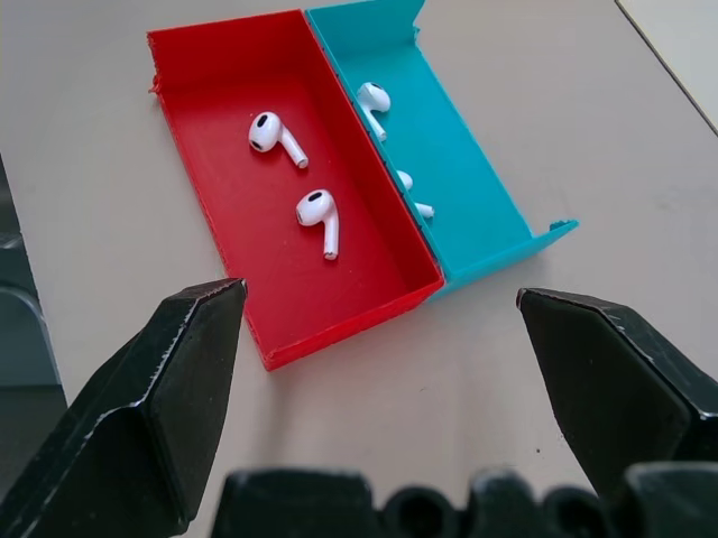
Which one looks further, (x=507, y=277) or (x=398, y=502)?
(x=507, y=277)

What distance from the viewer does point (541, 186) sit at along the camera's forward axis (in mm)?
243

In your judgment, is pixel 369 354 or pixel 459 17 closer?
pixel 369 354

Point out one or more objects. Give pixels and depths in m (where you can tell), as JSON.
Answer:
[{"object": "red tray", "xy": [223, 102]}, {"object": "blue tray", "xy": [471, 201], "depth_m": 0.227}]

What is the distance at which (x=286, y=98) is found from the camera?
0.753 feet

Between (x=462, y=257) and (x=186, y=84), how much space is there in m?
0.16

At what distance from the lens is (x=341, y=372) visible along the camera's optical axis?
18.3 centimetres

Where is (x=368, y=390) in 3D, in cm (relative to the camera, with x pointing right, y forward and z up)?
(0.6, 18.2, -5.0)

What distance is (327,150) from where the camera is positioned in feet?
0.73

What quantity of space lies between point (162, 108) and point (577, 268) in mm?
221

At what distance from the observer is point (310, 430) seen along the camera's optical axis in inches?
6.77

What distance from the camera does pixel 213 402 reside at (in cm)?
7.7

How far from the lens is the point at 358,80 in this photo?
0.799 ft

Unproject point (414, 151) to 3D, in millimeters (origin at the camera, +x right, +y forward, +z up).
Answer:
(32, 233, 61)

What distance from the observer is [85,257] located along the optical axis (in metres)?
0.18

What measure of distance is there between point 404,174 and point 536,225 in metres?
0.07

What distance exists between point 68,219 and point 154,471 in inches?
6.36

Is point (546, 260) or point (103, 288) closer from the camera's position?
point (103, 288)
